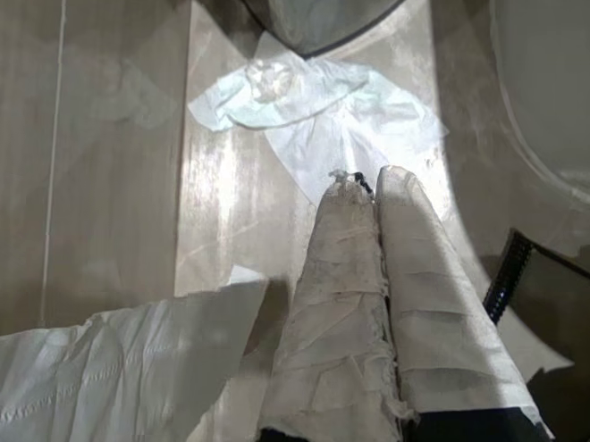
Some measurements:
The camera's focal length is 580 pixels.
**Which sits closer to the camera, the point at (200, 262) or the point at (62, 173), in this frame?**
The point at (62, 173) is closer to the camera.

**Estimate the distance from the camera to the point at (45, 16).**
About 35.1 centimetres.

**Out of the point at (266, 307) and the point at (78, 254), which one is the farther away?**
The point at (266, 307), by depth.

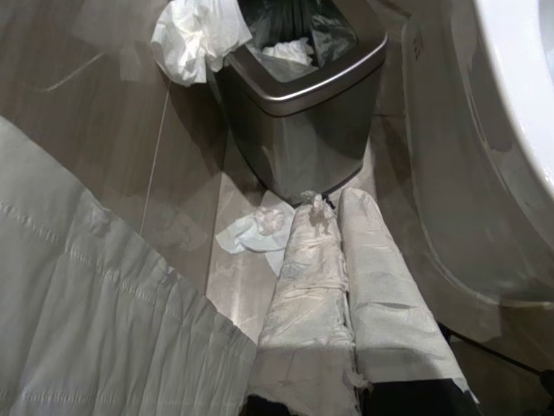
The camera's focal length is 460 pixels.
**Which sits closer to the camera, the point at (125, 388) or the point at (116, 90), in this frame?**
The point at (125, 388) is closer to the camera.

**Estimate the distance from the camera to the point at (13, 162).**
About 14.5 centimetres.

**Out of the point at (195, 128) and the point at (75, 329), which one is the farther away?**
The point at (195, 128), by depth.

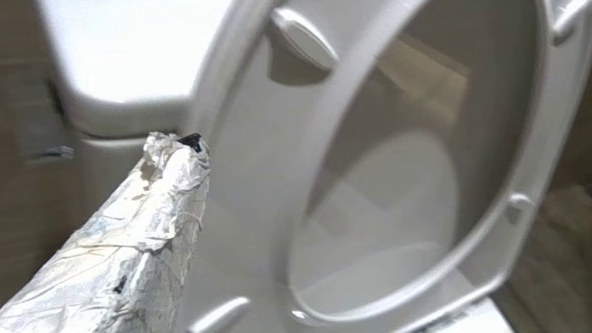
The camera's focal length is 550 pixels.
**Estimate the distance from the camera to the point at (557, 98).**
About 42.1 centimetres.

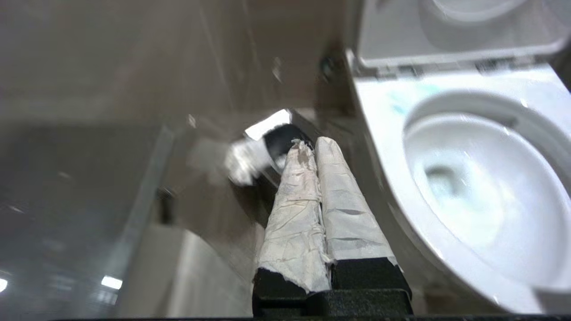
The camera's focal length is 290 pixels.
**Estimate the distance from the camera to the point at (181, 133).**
About 44.0 centimetres.

